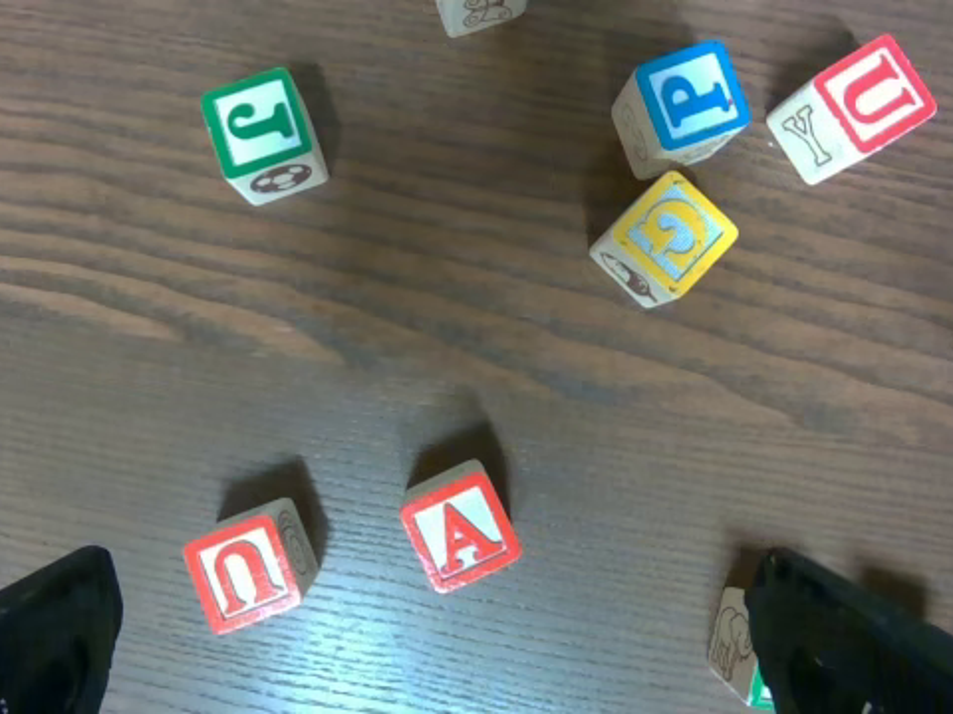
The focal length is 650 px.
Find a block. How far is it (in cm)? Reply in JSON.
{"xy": [866, 100], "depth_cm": 20.1}
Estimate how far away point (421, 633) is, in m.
0.227
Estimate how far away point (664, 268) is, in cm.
20.0
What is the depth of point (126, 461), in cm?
23.1
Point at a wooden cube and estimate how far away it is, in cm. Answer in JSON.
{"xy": [672, 237], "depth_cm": 20.0}
